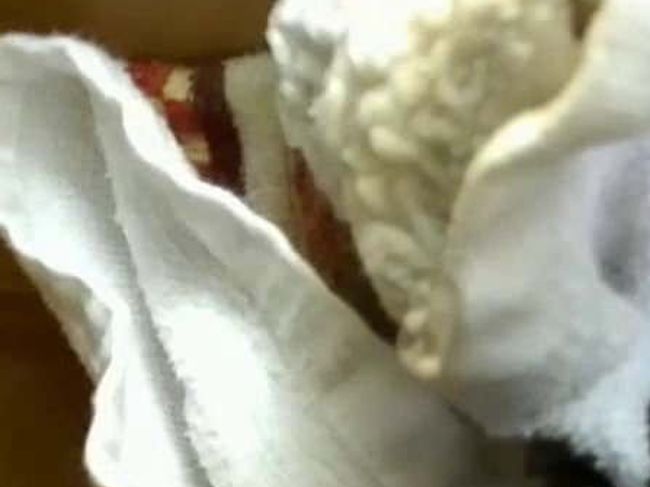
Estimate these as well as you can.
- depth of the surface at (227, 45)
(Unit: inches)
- ~8.6 in.
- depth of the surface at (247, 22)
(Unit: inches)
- ~8.3 in.
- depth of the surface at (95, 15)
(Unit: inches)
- ~8.7 in.
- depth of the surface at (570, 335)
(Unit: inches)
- ~5.4 in.
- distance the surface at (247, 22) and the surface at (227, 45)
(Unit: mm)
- ~9 mm.
